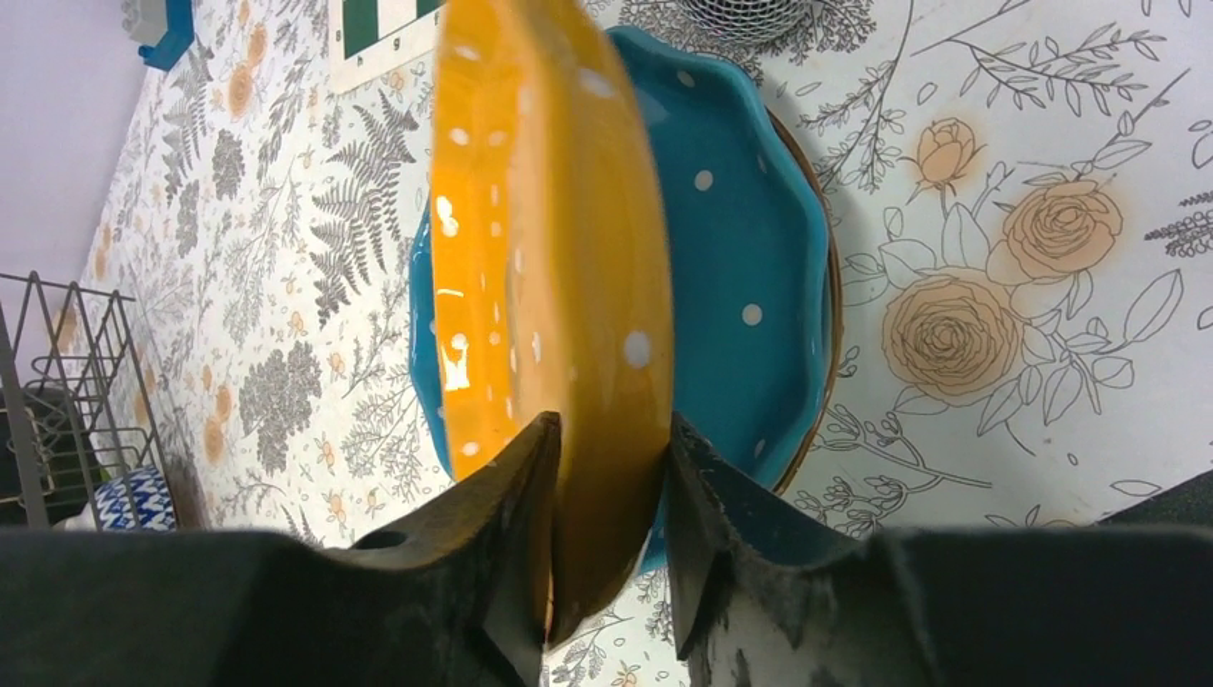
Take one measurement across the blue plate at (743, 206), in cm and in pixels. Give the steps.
Actual size: about 13.4 cm
Edges: (704, 58), (780, 479)
Apparent size = sqrt((780 - 704)^2 + (479 - 58)^2) = 428 px
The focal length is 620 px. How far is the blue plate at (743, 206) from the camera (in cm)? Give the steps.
Depth = focal length * actual size / apparent size = 620 * 13.4 / 428 = 19.4 cm
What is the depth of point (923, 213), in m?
0.193
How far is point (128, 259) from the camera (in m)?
0.649
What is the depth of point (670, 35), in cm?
24.5
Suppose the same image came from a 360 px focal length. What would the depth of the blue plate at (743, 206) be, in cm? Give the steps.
Depth = focal length * actual size / apparent size = 360 * 13.4 / 428 = 11.3 cm
